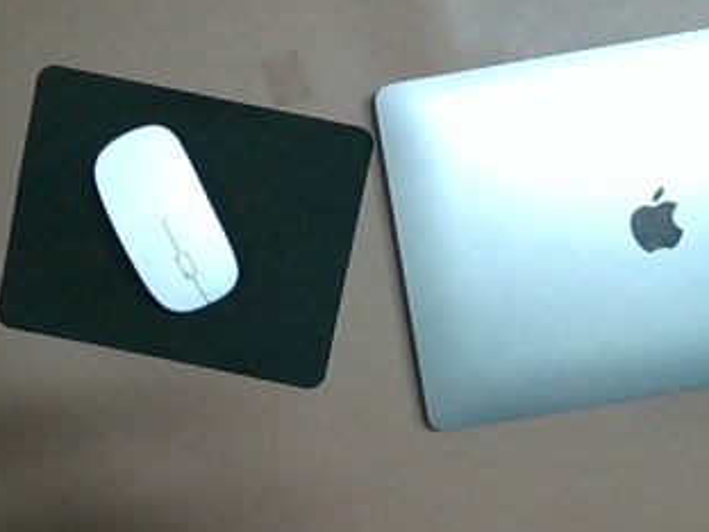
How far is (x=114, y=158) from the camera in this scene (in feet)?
1.68

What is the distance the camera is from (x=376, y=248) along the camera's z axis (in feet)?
1.76

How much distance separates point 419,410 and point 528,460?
0.245 ft

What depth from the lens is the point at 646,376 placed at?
535 millimetres

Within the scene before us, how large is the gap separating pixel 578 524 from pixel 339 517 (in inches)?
5.85

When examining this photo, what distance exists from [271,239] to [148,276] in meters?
0.08

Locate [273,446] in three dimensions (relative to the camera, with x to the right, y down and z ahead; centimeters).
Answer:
(-5.0, 11.2, 54.2)

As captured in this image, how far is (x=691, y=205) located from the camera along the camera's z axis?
20.83 inches

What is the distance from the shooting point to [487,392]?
0.54 meters

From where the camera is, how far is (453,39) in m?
0.53

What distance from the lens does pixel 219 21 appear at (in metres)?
0.53

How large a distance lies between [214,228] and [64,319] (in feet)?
0.37

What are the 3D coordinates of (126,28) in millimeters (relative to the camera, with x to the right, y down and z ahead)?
(-136, -141, 524)

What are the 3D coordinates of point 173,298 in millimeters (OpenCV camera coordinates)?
(-107, 20, 517)

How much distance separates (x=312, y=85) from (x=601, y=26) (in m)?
0.17

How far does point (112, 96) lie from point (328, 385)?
0.714 ft

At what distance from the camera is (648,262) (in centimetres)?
53.1

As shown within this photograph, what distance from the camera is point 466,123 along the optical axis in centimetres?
52.4
